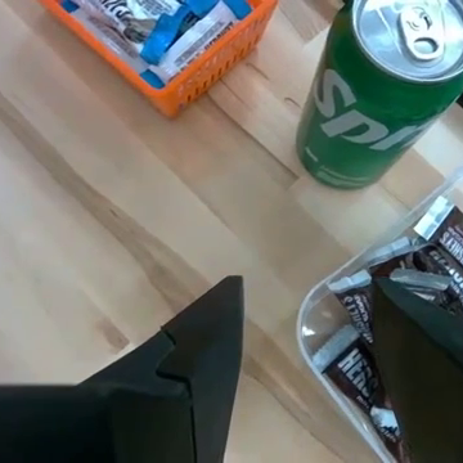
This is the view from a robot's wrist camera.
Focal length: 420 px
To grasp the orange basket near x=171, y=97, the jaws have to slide left.
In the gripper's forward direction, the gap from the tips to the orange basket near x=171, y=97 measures 15.0cm.
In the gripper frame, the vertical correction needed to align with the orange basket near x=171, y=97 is 4.3cm up.
